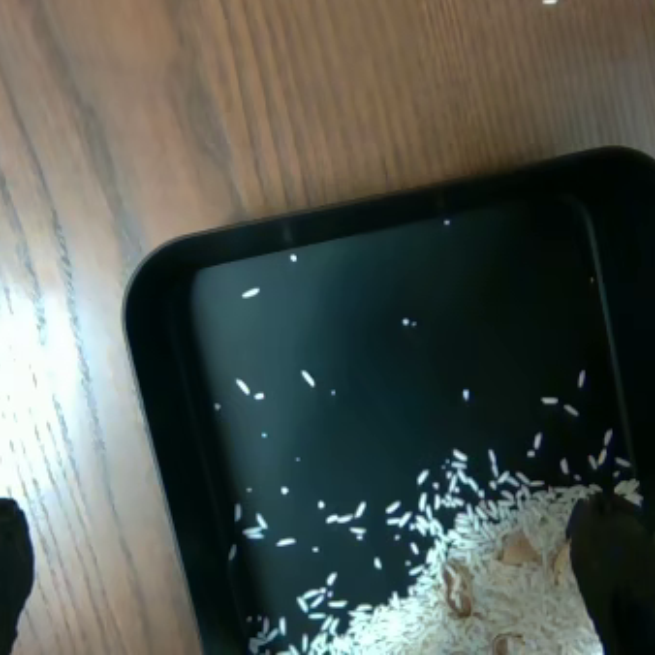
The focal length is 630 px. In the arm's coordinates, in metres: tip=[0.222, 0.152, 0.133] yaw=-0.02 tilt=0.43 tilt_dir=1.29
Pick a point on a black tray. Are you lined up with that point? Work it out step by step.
Black tray: pixel (531, 260)
Spot straight below the gripper: (250, 381)
Gap right in the picture ≈ 0.108 m
Gap up in the picture ≈ 0.047 m
Picture right, in the arm's axes = (cos(yaw), sin(yaw)) = (cos(-0.02), sin(-0.02)) = (1.000, -0.020)
Picture up, in the arm's axes = (-sin(yaw), cos(yaw)) = (0.020, 1.000)
Move = gap right · picture right + gap up · picture up = 0.108 · (1.000, -0.020) + 0.047 · (0.020, 1.000) = (0.109, 0.045) m
Goal = tip + move = (0.222, 0.152) + (0.109, 0.045) = (0.331, 0.197) m
Length of the move = √(0.109² + 0.045²) = 0.118 m
Lined up (within 0.02 m)? 0.118 ≥ 0.02, so no
